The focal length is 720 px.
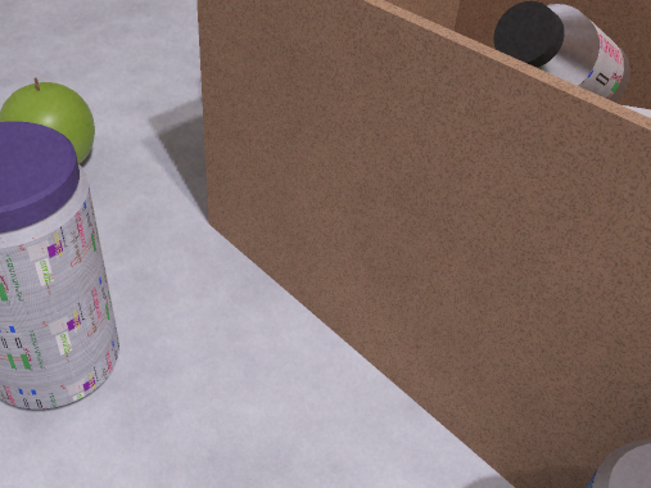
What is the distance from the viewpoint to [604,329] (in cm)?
30.9

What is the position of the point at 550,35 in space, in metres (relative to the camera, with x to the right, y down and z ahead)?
(0.106, -0.099, 0.358)

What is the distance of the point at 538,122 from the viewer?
0.950 ft

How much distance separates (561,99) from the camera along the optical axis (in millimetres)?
278

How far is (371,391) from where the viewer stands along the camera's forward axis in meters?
0.439

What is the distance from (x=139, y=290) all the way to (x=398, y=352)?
0.184 meters

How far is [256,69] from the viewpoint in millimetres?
413

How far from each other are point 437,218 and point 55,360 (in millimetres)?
216

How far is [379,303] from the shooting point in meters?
0.420

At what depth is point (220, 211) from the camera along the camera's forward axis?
521 millimetres

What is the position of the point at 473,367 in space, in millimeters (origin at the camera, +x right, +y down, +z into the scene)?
(76, 64, 382)

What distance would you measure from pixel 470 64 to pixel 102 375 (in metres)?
0.270

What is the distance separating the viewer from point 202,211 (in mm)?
555

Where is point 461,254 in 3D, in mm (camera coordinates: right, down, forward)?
(64, 5, 352)

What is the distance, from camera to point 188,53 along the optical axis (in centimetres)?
74.8
